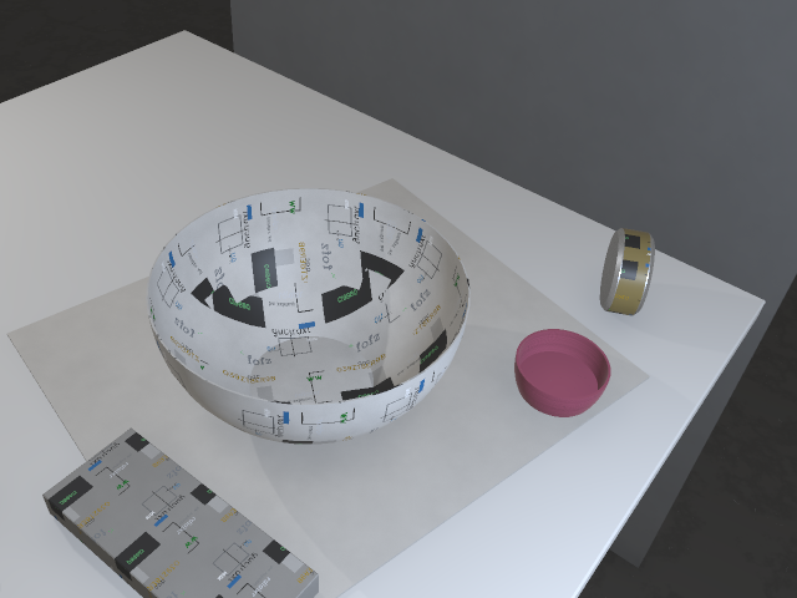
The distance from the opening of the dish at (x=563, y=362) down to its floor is 2.4 cm.
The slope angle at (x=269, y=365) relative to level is 0°.
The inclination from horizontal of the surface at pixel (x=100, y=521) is 0°.
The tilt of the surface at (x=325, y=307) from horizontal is 42°.
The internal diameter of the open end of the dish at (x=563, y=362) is 8.1 cm.
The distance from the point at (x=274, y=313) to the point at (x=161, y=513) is 23.0 cm.
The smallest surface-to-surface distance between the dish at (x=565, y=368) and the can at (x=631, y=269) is 6.0 cm.
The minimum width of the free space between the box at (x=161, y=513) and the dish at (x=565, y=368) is 24.9 cm.
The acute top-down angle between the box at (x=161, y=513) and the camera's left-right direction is 37°.
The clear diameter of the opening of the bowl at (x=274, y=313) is 25.3 cm.
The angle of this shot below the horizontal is 43°.
